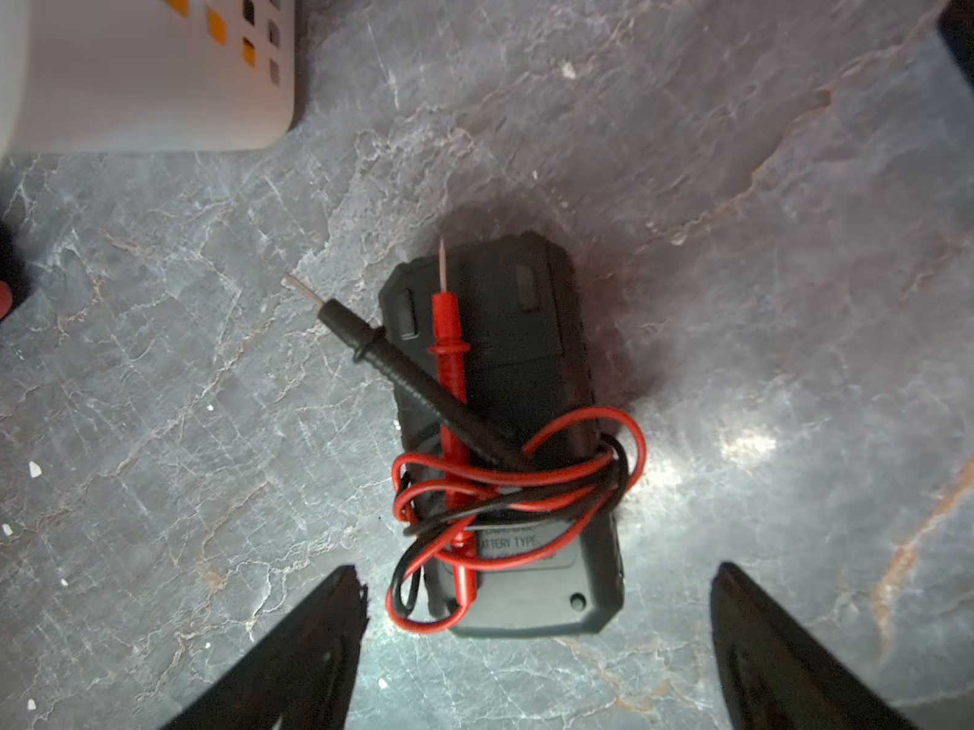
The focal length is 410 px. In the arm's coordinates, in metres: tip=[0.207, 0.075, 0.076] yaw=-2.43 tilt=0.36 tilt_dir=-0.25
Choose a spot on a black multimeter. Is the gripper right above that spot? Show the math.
Black multimeter: pixel (511, 277)
Going straight down, the gripper lands at: (548, 538)
Gap right in the picture ≈ -0.016 m
Gap up in the picture ≈ 0.068 m
Picture right, in the arm's axes = (cos(yaw), sin(yaw)) = (cos(-2.43), sin(-2.43)) = (-0.757, -0.653)
Picture up, in the arm's axes = (-sin(yaw), cos(yaw)) = (0.653, -0.757)
Move = gap right * picture right + gap up * picture up = -0.016 * (-0.757, -0.653) + 0.068 * (0.653, -0.757) = (0.057, -0.041) m
New position = tip + move = (0.207, 0.075) + (0.057, -0.041) = (0.264, 0.034) m
Length of the move = sqrt(0.057^2 + (-0.041)^2) = 0.070 m
Lined up (within 0.02 m)? 0.070 >= 0.02, so no
